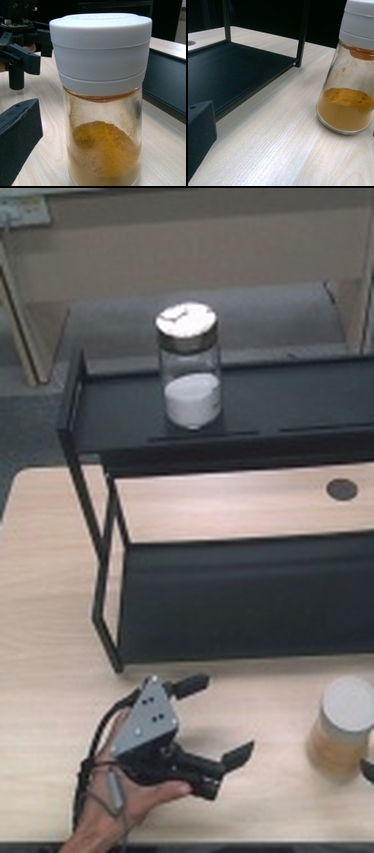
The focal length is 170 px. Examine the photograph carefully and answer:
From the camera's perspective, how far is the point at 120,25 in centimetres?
8.5

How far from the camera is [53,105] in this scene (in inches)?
11.76

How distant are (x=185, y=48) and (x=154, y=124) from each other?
43.8 cm

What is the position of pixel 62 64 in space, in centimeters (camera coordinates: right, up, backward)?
(-1.8, 1.7, -10.1)

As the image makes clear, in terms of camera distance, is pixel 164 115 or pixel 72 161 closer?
pixel 72 161

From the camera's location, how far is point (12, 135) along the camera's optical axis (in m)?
0.07

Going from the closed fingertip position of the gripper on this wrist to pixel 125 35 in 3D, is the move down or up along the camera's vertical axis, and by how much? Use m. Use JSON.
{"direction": "up", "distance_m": 0.036}

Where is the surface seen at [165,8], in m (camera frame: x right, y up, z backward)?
(0.508, 0.596, -1.142)

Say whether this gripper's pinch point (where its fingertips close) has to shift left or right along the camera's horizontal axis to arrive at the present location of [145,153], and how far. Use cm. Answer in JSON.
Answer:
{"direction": "right", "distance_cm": 4.6}

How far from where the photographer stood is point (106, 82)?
9.6 cm

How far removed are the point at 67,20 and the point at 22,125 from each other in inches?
2.45

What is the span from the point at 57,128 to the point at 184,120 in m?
0.18

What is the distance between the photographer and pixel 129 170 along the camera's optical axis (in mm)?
138

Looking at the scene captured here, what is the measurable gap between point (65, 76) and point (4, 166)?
0.06 meters

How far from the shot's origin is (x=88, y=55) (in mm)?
89

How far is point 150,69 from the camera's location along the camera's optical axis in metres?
0.39

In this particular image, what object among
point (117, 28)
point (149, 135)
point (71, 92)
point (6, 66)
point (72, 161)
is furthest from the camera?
point (6, 66)

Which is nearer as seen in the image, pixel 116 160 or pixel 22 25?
pixel 116 160

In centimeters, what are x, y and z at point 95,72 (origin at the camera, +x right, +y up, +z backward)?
(0.2, 1.1, -9.3)

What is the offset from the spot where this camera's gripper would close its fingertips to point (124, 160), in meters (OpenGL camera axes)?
(0.008, -0.046, -0.019)

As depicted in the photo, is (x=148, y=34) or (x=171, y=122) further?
(x=171, y=122)

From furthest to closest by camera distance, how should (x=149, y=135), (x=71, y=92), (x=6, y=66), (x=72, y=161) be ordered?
(x=6, y=66)
(x=149, y=135)
(x=72, y=161)
(x=71, y=92)

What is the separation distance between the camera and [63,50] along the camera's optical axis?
95 millimetres

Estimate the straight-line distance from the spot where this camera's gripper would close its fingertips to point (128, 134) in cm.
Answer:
2.7

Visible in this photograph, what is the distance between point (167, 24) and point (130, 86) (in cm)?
133.4

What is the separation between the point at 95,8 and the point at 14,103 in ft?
0.85

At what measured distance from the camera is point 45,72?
424 mm
